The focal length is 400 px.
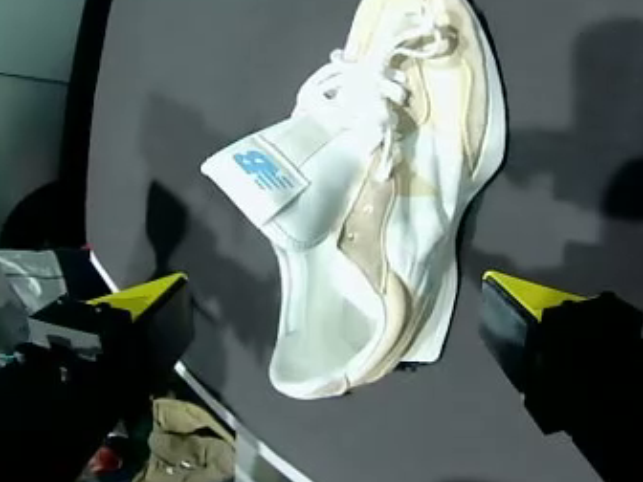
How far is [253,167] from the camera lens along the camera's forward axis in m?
0.171

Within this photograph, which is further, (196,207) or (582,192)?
(196,207)

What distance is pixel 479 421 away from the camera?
0.282 metres

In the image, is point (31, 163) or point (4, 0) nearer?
point (4, 0)

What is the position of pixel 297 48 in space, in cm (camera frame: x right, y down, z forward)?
(-2.4, -17.9, 35.0)

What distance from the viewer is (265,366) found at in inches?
17.72

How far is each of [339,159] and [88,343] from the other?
145 millimetres

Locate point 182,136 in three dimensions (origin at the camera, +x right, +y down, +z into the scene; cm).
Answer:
(-18.8, -13.3, 51.1)

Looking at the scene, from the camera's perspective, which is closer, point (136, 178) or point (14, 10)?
point (136, 178)

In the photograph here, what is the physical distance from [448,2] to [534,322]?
7.97 inches

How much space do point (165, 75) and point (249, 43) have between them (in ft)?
0.689

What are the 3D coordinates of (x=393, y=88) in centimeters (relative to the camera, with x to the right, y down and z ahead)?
(3.8, -7.9, 20.0)

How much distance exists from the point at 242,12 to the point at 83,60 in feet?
7.411

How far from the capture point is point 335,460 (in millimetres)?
399

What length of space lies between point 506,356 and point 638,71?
0.659ft

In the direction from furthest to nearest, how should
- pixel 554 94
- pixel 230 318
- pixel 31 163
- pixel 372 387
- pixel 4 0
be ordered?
pixel 31 163
pixel 4 0
pixel 230 318
pixel 372 387
pixel 554 94

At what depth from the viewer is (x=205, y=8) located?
45.1 centimetres

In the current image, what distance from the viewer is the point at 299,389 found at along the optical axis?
0.228 m

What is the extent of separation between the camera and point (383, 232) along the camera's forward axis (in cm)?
20.4

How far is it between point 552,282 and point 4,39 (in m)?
2.594

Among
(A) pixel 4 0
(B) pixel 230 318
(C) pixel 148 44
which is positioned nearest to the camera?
(B) pixel 230 318

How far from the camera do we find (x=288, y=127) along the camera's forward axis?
0.625 ft

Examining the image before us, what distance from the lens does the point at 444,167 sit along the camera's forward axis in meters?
0.217
